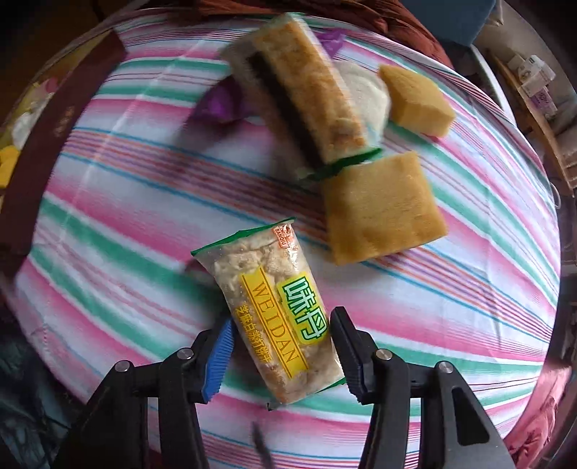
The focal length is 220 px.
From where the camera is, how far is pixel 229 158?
150mm

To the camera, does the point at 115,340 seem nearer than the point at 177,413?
No

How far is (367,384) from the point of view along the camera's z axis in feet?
0.208

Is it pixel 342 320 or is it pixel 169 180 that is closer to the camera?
pixel 342 320

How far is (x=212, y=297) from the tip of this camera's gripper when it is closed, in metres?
0.048

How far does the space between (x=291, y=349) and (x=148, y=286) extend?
104 mm

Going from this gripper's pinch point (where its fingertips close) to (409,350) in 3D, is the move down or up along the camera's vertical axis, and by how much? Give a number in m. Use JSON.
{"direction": "down", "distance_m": 0.038}

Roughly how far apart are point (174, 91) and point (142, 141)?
66 mm

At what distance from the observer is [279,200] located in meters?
0.148

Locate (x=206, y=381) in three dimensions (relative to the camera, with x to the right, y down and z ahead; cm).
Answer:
(-2.8, 4.6, 6.5)

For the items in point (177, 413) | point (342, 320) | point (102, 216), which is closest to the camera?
point (177, 413)

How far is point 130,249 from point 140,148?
0.088 metres

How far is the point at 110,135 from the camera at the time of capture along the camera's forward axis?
0.474 ft

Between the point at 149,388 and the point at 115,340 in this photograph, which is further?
the point at 115,340

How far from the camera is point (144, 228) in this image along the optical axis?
0.445ft

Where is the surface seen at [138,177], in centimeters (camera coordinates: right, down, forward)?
(-11.5, -5.8, 14.0)

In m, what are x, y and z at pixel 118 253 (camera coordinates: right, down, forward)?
(-0.122, 0.001, 0.130)

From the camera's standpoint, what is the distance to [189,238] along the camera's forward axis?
5.44 inches

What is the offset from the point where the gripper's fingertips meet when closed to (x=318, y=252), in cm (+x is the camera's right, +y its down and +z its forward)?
(2.0, -3.6, 1.4)

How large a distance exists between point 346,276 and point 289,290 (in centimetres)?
5.0

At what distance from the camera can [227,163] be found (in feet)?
0.488

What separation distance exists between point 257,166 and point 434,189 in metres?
0.152

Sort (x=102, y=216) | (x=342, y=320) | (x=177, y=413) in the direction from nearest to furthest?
(x=177, y=413), (x=342, y=320), (x=102, y=216)

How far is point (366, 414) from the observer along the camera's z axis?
0.424 ft

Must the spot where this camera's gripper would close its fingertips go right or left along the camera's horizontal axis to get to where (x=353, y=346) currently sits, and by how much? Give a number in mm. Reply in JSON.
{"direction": "right", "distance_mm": 27}

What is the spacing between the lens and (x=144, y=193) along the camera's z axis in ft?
0.456

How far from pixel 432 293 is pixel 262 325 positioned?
13.4cm
